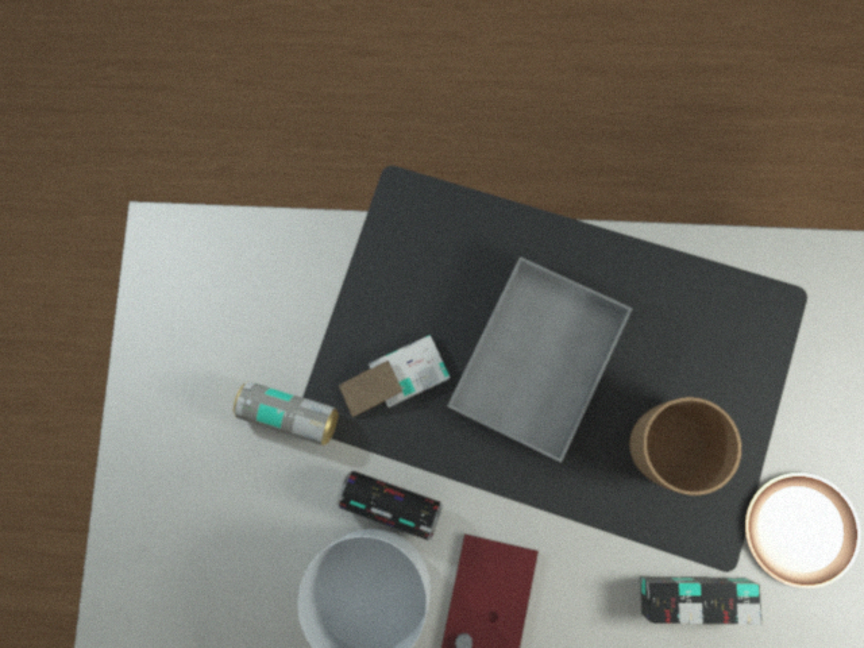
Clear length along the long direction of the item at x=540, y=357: 21.8 centimetres
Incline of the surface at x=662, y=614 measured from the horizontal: 0°
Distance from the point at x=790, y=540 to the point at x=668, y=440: 20.0 centimetres
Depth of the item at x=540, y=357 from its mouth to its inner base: 4.4 centimetres
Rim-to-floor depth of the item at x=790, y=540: 0.8 centimetres
